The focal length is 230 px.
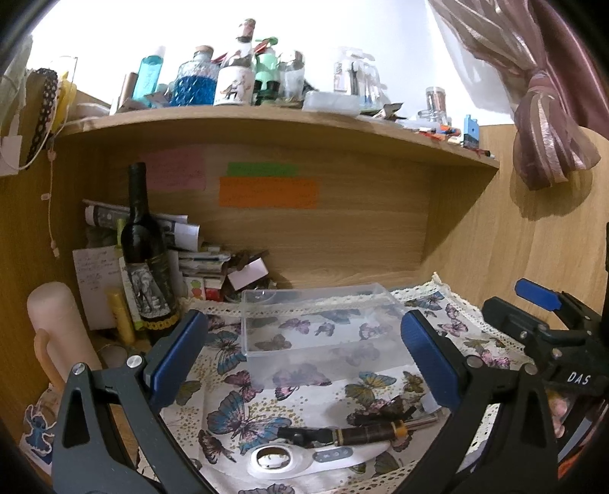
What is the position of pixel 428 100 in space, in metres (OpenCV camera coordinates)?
(0.303, -0.359, 0.436)

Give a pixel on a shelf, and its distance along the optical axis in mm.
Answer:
[267, 122], 248 mm

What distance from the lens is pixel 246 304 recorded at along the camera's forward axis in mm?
364

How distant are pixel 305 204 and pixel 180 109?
32.6 cm

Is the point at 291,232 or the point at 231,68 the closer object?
the point at 231,68

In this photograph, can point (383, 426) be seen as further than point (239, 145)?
No

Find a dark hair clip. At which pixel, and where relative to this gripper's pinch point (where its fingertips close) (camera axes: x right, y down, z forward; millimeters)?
[381,412], offset (96, 175, 97)

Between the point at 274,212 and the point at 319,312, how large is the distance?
0.735ft

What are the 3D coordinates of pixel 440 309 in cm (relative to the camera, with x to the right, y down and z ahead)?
(31.9, 15.1, 47.3)

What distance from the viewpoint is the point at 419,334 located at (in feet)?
0.292

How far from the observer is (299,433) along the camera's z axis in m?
0.189

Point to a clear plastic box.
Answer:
(320,331)

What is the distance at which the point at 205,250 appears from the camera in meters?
0.404

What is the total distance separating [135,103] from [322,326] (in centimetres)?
47.4

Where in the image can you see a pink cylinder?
[57,334]

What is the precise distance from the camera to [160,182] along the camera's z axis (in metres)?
0.399

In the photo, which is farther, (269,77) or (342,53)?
(342,53)

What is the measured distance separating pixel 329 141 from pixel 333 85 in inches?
6.30

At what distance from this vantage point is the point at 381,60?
43.9 cm

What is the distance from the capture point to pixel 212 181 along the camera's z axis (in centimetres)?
42.9

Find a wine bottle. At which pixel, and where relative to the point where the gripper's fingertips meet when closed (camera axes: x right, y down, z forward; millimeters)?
[147,262], offset (-211, -12, 131)

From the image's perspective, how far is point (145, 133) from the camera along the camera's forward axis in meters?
0.255
